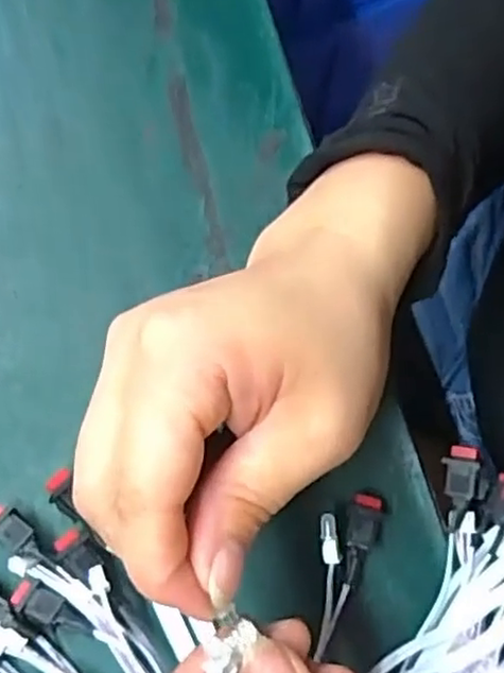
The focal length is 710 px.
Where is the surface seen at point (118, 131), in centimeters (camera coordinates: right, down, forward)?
(-5.9, -8.7, 31.0)

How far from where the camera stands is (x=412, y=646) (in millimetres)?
256

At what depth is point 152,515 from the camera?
169 millimetres

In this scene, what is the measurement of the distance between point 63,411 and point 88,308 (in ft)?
0.143

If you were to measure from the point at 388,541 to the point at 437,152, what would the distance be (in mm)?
144

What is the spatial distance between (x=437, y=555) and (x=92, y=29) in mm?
266

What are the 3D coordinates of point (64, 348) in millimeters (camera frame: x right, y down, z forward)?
(-77, 6, 284)

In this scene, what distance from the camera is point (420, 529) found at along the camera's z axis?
0.276 m

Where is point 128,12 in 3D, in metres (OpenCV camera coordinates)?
(-0.056, -0.142, 0.322)

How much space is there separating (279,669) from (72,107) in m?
0.243

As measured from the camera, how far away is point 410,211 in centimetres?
22.9

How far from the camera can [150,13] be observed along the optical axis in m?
0.323

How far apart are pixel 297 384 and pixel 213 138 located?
0.167 meters

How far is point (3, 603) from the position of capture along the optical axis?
0.246 m

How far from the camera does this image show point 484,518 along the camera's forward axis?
11.04 inches

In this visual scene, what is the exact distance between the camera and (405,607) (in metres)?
0.265

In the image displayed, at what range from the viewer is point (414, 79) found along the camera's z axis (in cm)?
28.1

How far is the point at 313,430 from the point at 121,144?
7.03 inches
